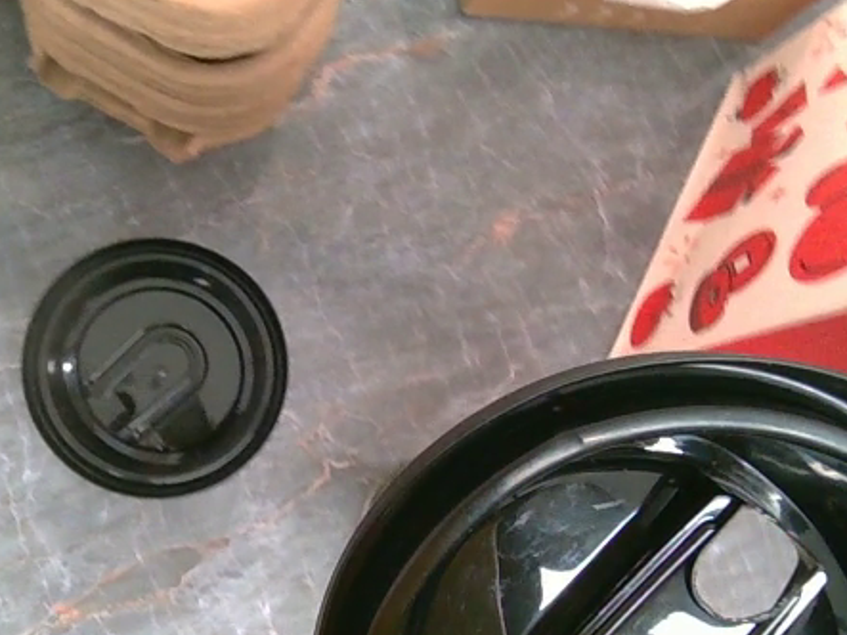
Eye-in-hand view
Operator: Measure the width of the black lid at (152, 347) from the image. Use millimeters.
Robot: about 88 mm
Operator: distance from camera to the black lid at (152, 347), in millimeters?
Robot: about 272 mm
